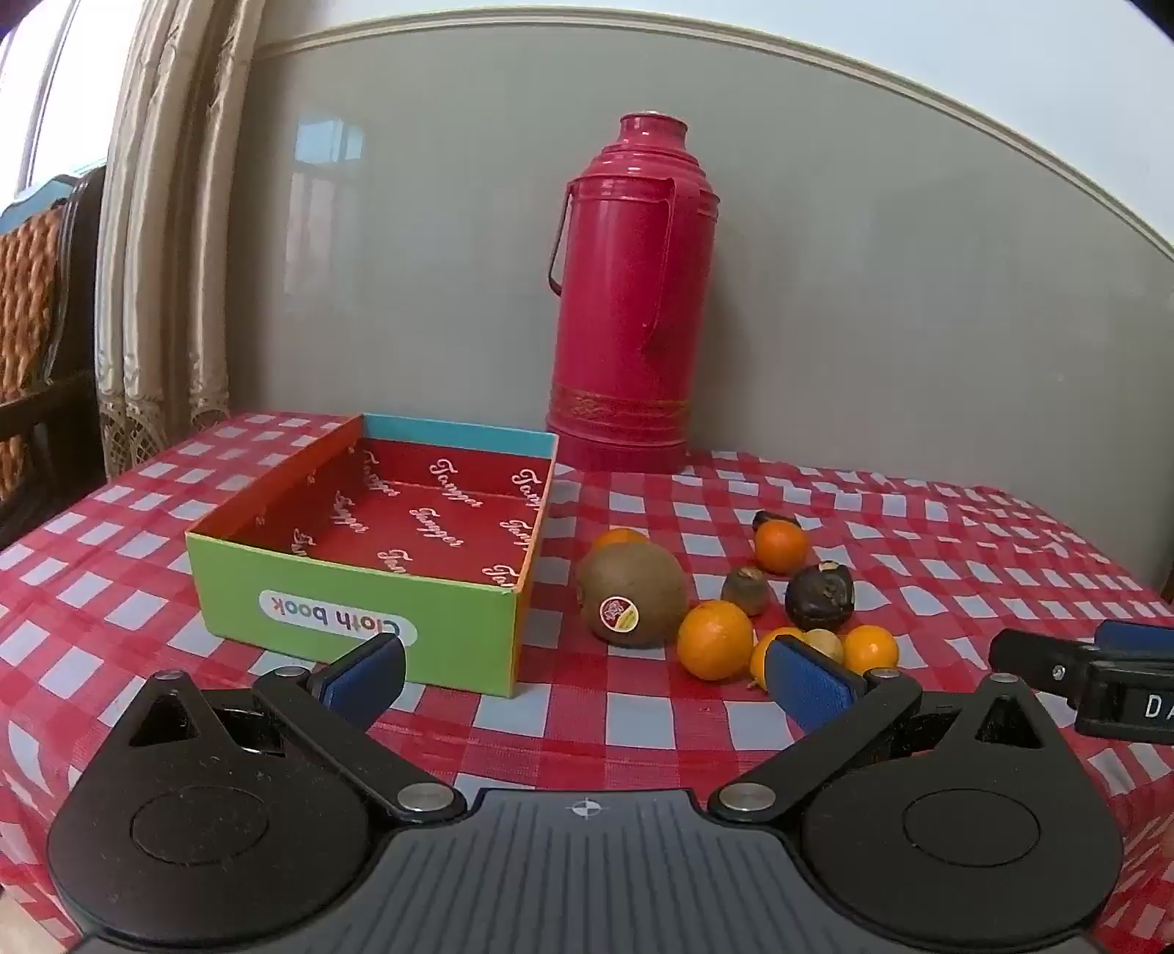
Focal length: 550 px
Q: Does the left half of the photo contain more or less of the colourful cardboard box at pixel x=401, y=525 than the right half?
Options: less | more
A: more
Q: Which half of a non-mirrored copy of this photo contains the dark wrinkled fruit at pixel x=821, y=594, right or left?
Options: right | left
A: right
